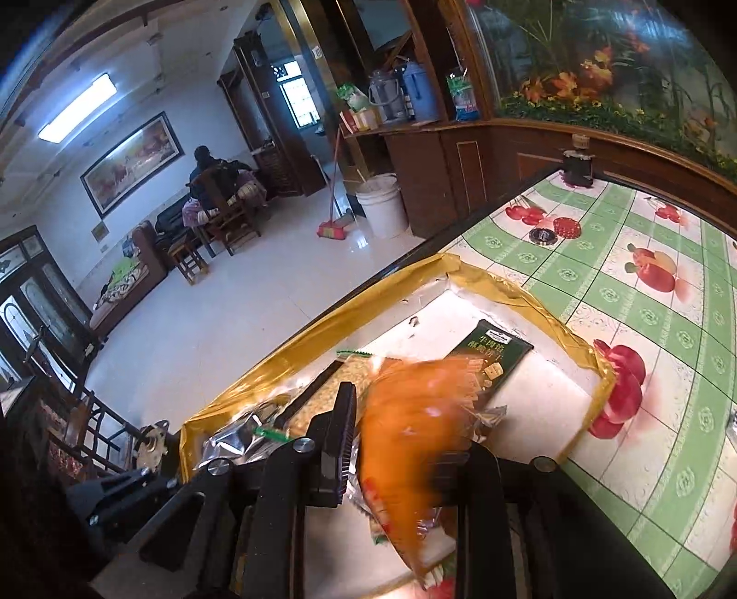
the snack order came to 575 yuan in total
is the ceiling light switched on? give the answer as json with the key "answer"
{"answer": "yes"}
In this picture, how far from the camera is the dark green biscuit pack located at (x=493, y=364)?
~0.185 metres
Estimate how far from the lens the spot at (x=504, y=428) is.
~0.166 metres
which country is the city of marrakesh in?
marrakesh is in morocco.
Can you tell how far the spot at (x=396, y=100) is from the camera?
~1.189 metres
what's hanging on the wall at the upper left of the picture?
a framed picture
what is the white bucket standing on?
the shiny tiled floor
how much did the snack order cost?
575 yuan
